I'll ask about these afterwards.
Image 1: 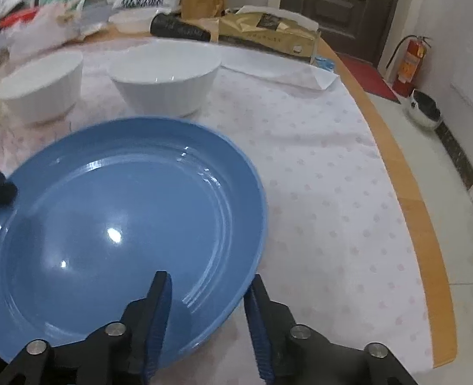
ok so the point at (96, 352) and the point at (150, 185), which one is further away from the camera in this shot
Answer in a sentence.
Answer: Depth comparison of the point at (96, 352) and the point at (150, 185): the farther is the point at (150, 185).
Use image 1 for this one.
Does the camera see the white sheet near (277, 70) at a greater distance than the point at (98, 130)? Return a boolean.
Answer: True
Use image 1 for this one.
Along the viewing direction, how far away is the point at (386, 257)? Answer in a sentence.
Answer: Along the camera's viewing axis, the point at (386, 257) is 0.189 metres out.
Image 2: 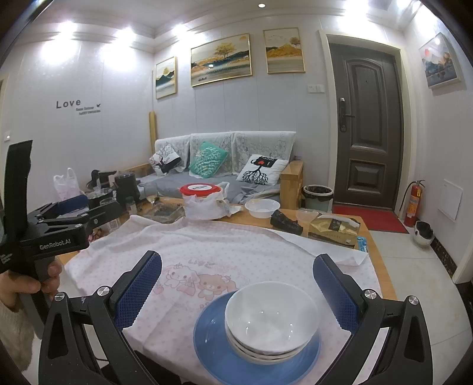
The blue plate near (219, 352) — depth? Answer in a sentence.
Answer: The blue plate near (219, 352) lies at roughly 0.194 metres from the camera.
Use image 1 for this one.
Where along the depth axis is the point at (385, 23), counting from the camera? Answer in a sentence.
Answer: The point at (385, 23) sits 1.495 metres from the camera.
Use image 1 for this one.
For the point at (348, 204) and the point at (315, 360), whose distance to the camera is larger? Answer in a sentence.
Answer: Comparing the point at (315, 360) and the point at (348, 204), the more distant object is the point at (348, 204).
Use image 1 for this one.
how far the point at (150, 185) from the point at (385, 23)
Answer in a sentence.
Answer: A straight line from the point at (150, 185) to the point at (385, 23) would be 2.230 metres long.
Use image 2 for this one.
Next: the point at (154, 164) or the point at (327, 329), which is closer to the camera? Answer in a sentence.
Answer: Of the point at (154, 164) and the point at (327, 329), the camera is closer to the point at (327, 329).
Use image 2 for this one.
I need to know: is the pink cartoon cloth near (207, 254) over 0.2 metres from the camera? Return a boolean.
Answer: True
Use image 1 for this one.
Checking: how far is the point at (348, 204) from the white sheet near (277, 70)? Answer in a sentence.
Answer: The Euclidean distance from the point at (348, 204) to the white sheet near (277, 70) measures 0.226 metres.
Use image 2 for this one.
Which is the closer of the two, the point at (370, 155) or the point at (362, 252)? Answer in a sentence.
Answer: Measured from the camera, the closer of the point at (370, 155) and the point at (362, 252) is the point at (362, 252).
